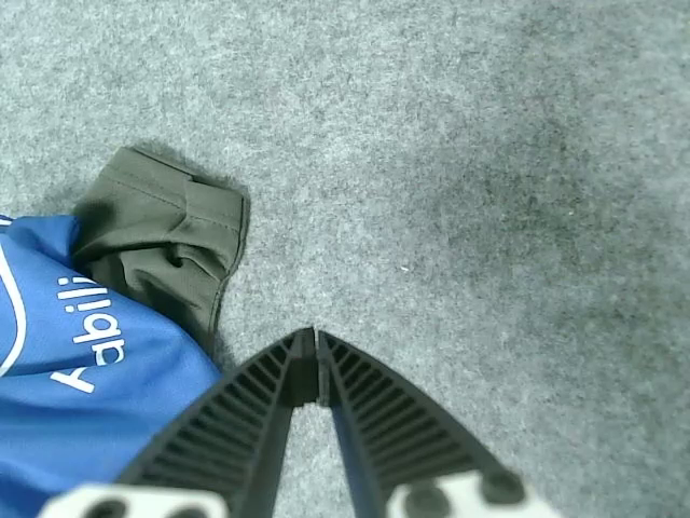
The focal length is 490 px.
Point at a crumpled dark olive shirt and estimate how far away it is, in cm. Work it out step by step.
Location: (163, 231)
Endpoints: (92, 186), (230, 276)
Span in the image = √((230 − 92)² + (276 − 186)²) = 165 px
Real span ≈ 8.3 cm
Distance = focal length × real span ÷ span in the image = 490 × 8.3 ÷ 165 = 24.6 cm
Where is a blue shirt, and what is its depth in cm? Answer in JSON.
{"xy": [87, 410], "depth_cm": 20.2}
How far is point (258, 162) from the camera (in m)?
0.236
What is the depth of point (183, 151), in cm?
24.4
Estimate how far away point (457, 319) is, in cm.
21.5
